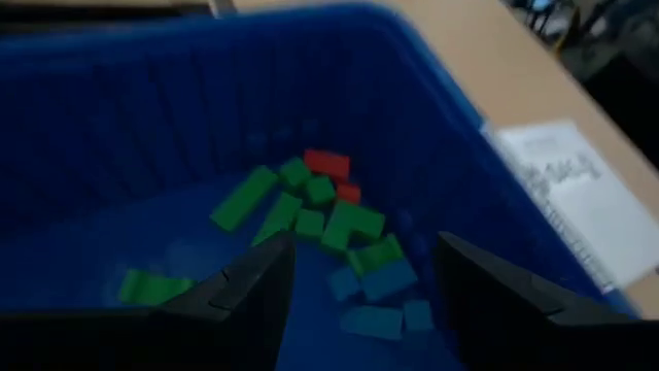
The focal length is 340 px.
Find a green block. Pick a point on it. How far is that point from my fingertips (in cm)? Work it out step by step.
Where the fingertips would meet: pixel (363, 243), depth ≈ 10.9 cm
Green block: pixel (230, 214), depth ≈ 37.0 cm
Ahead = object depth - fingertip depth = 37.0 - 10.9 = 26.1 cm
Right of the fingertips ≈ -12.2 cm
Down from the fingertips ≈ 1.3 cm
Straight-line distance = √(ahead² + right² + down²) = √(26.1² + (-12.2)² + 1.3²) = 28.8 cm
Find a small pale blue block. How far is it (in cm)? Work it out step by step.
Position in the image: (417, 310)
Opposite edges: (404, 317), (431, 313)
Span in the image = √((431 - 404)² + (317 - 313)²) = 27 px
Real span ≈ 2.7 cm
Distance = focal length · real span / span in the image = 340 · 2.7 / 27 = 34.0 cm
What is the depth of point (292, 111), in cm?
35.9
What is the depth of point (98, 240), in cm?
34.6
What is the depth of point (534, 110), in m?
0.676
